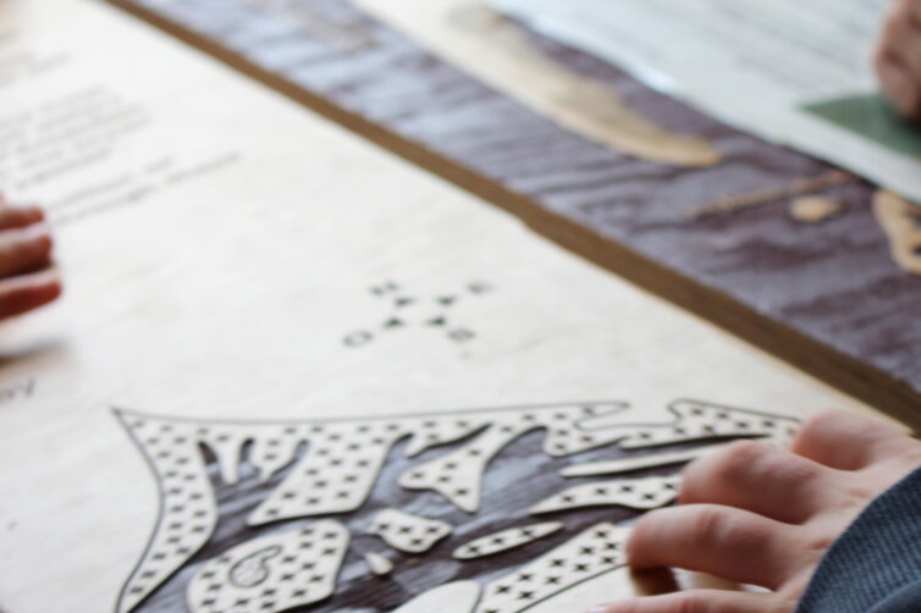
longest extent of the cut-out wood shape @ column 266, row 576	5.0 centimeters
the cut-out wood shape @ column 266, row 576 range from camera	54.5 centimeters
